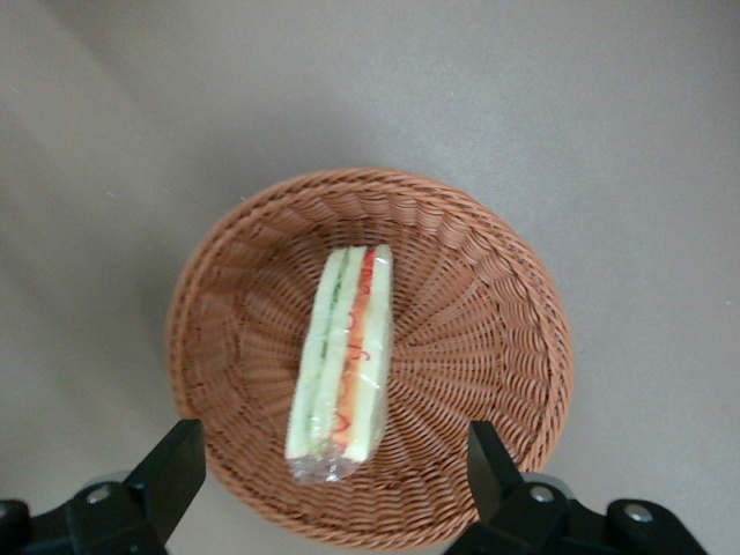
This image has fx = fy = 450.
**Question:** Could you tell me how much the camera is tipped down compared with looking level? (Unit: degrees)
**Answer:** 77 deg

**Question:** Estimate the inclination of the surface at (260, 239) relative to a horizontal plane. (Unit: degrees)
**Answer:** 55 deg

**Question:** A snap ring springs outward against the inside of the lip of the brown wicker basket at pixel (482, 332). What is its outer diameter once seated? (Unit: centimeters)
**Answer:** 27.6 cm

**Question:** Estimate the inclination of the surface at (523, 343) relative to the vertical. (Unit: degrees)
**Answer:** 30 deg

